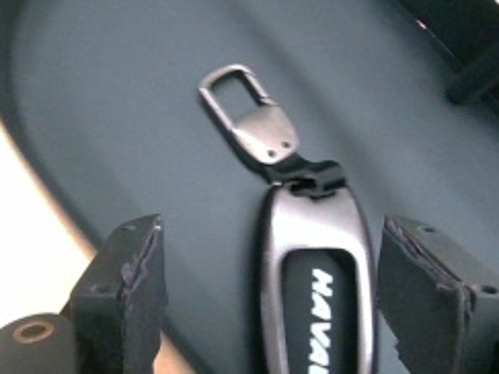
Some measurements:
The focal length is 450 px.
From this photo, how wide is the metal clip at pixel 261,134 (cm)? 2 centimetres
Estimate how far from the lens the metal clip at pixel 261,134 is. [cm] 17 centimetres
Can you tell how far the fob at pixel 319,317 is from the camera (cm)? 14 centimetres
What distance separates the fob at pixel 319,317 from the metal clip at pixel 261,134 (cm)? 7 centimetres
